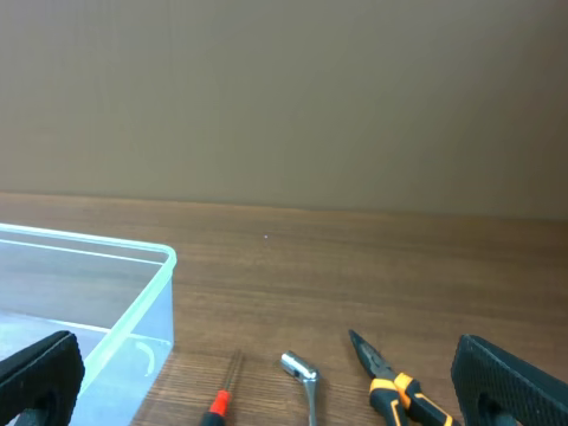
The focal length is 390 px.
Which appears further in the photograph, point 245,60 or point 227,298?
point 245,60

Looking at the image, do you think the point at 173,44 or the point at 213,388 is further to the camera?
the point at 173,44

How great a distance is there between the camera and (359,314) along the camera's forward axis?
402 millimetres

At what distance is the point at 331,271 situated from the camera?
47.2 cm

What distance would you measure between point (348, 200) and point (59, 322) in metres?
0.443

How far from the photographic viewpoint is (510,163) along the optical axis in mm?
595

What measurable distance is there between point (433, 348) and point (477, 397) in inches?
11.90

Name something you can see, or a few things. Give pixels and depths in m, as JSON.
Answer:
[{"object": "plain brown wall", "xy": [272, 95], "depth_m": 0.569}]

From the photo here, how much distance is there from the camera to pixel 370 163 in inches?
23.95

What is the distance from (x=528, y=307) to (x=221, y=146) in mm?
459

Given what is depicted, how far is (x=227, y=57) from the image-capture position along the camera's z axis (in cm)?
54.9

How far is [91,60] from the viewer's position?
1.843ft

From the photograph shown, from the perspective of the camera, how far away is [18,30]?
54.8 centimetres

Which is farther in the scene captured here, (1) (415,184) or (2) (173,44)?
(1) (415,184)

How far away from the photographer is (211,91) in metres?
0.572

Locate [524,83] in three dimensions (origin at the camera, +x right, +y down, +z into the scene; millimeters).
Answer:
(335, -181, 543)

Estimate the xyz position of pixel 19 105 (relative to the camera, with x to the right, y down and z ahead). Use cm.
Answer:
(-42.9, -17.4, 60.0)

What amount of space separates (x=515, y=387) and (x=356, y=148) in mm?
544
